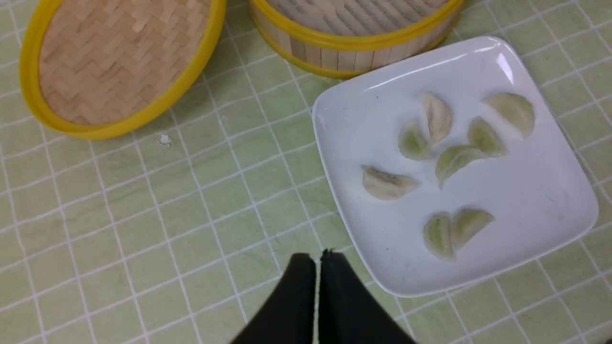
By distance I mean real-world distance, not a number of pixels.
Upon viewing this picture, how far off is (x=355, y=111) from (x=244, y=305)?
0.763 feet

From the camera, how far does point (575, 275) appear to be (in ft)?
1.369

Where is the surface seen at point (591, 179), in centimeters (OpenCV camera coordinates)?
(28.9, 0.3, 44.2)

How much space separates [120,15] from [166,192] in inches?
8.70

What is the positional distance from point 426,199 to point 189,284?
254 millimetres

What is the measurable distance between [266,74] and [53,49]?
254mm

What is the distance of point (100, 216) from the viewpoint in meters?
0.458

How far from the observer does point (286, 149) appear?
18.33 inches

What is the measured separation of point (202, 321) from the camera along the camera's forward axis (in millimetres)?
423

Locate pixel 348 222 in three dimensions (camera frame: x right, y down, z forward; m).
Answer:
(0.040, 0.044, 0.424)

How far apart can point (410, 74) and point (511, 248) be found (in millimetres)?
207

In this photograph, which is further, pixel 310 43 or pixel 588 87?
pixel 588 87

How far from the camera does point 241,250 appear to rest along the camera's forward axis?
1.443 feet

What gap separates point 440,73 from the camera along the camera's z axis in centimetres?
47.3

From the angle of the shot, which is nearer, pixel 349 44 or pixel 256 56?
pixel 349 44

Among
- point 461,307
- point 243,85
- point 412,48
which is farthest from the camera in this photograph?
point 243,85

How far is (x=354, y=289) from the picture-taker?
0.306 ft

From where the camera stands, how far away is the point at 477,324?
40.9 cm

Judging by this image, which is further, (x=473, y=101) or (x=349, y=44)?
(x=473, y=101)

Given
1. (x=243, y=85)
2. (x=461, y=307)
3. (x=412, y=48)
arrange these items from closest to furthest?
(x=461, y=307)
(x=412, y=48)
(x=243, y=85)

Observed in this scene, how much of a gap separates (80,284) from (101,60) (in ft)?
0.814

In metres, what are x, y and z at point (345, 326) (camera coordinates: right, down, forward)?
(0.007, 0.027, 0.079)

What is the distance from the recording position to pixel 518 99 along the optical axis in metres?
0.446
